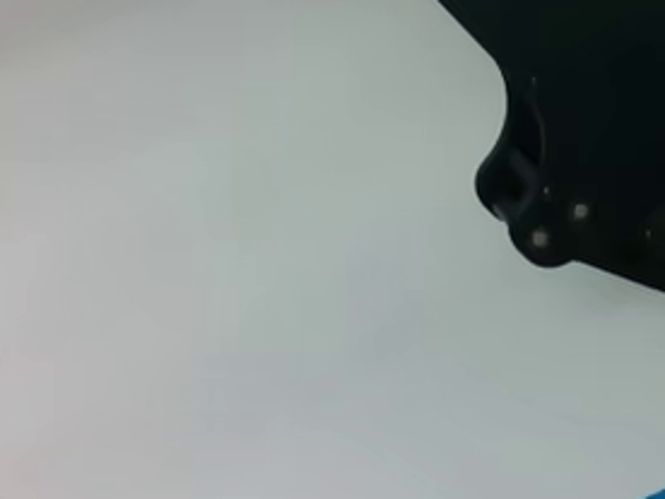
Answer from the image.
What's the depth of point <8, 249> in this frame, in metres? 0.498
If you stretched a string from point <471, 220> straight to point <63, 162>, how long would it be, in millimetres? 174
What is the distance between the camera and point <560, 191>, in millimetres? 255
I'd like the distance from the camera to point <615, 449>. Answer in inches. 13.1
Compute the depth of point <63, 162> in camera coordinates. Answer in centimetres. 51.9
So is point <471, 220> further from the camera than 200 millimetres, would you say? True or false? True.
